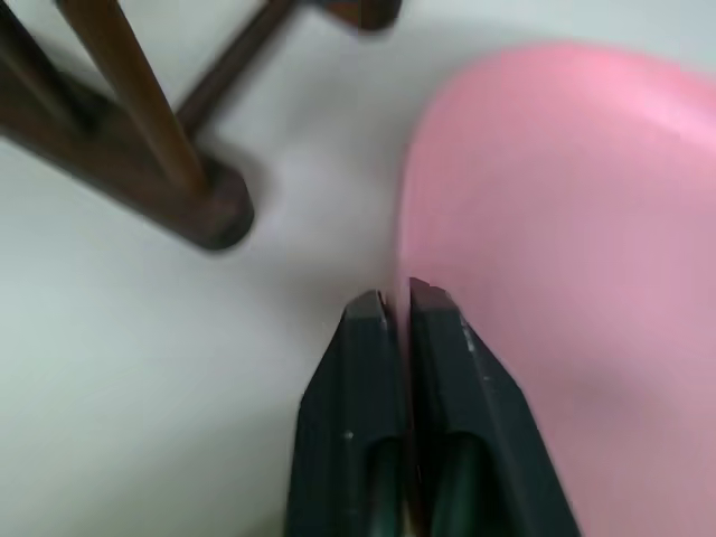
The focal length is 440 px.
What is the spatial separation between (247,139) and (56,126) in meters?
0.064

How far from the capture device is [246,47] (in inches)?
6.54

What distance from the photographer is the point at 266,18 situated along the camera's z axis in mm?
171

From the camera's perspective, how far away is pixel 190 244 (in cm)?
15.5

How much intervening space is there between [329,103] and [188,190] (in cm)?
6.7

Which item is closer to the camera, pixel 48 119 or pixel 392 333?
pixel 392 333

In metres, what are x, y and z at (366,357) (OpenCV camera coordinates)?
(0.002, 0.014, 0.068)

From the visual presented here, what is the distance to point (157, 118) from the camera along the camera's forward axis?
113mm

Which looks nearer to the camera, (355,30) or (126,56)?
(126,56)

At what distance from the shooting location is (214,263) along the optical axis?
0.155 m

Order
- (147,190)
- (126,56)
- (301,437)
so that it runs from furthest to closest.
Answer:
1. (147,190)
2. (126,56)
3. (301,437)

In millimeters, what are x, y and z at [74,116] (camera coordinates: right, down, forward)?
(-91, -49, 143)

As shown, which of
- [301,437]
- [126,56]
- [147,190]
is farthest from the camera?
[147,190]

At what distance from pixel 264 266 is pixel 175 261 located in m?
0.031

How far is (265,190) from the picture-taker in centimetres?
16.1

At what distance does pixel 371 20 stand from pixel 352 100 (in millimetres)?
36

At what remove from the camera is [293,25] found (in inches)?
7.15

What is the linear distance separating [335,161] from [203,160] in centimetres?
4.8

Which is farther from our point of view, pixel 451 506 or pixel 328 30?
pixel 328 30

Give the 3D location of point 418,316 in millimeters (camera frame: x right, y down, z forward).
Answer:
(12, 9, 77)

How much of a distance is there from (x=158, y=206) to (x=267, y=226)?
37 millimetres

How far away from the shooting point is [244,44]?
166 mm

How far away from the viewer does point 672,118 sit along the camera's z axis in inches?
6.44
